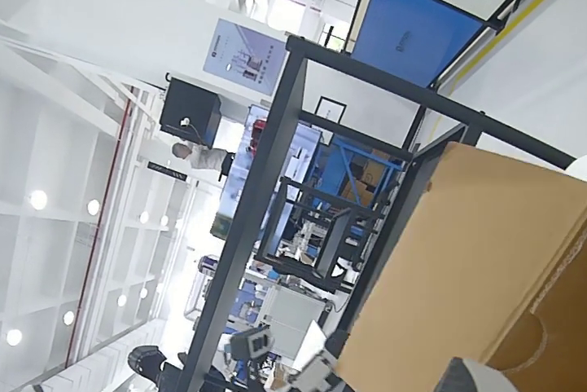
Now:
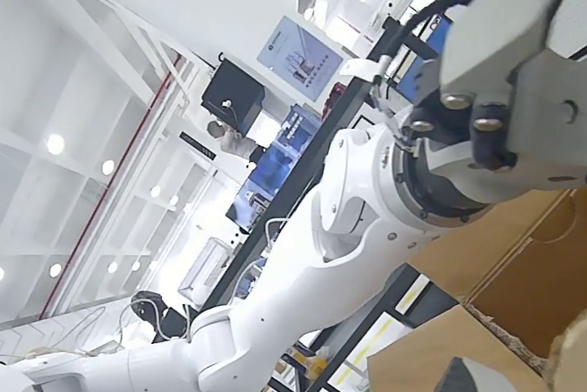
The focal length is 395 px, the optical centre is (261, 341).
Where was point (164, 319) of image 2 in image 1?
[162, 372]
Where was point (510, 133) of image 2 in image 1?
out of view
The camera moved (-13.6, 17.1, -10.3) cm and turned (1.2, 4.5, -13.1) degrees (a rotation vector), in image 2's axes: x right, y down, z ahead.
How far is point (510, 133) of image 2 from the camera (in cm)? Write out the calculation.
Match in image 1: out of view, so can't triangulate
Depth by eye ~ 14.8 cm
